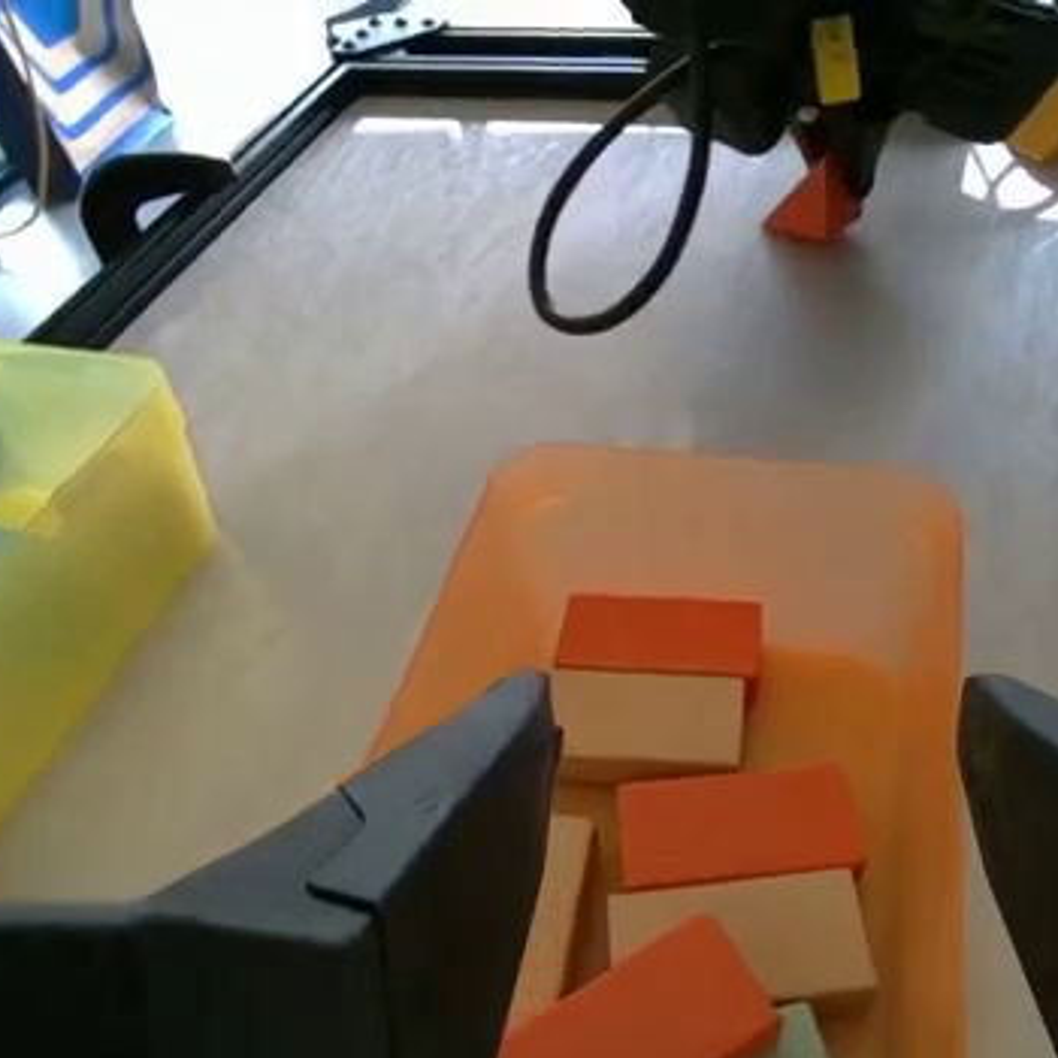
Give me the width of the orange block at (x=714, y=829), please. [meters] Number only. 0.026
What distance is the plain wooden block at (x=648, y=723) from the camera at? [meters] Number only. 0.270
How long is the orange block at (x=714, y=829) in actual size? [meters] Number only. 0.059
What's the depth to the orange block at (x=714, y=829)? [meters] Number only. 0.246
